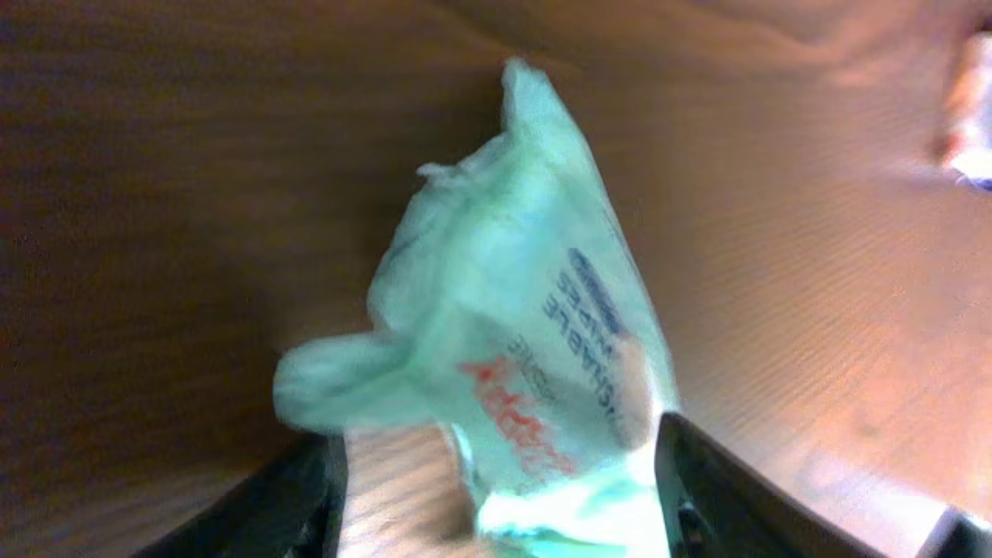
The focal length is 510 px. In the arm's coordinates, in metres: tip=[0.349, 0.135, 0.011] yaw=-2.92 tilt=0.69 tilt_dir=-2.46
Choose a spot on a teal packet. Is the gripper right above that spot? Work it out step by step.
Teal packet: at (512, 354)
Where the gripper would land: (464, 443)
Gap right in the image ≈ 0.008 m
Gap up in the image ≈ 0.018 m
Image right, in the arm's axes = (cos(yaw), sin(yaw)) = (cos(-2.92), sin(-2.92)) = (-0.976, -0.220)
Image up, in the arm's axes = (-sin(yaw), cos(yaw)) = (0.220, -0.976)
Move = gap right · image right + gap up · image up = 0.008 · (-0.976, -0.220) + 0.018 · (0.220, -0.976) = (-0.004, -0.019) m
Target = tip + move = (0.349, 0.135) + (-0.004, -0.019) = (0.345, 0.116) m
Distance to move = √((-0.004)² + (-0.019)²) = 0.019 m
Lined up (within 0.02 m)? 0.019 < 0.02, so yes
